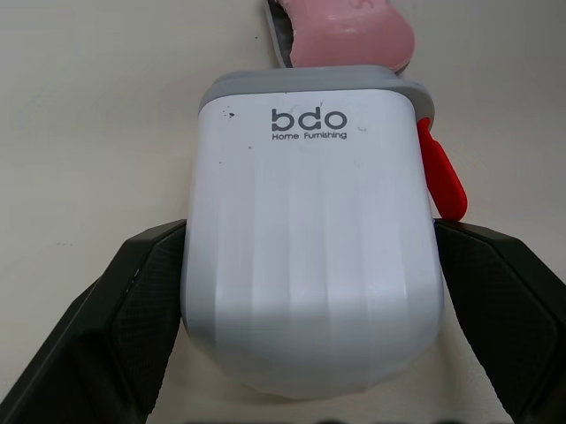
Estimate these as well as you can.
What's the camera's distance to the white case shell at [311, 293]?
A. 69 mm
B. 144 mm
A
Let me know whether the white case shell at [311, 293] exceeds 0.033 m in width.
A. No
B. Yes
B
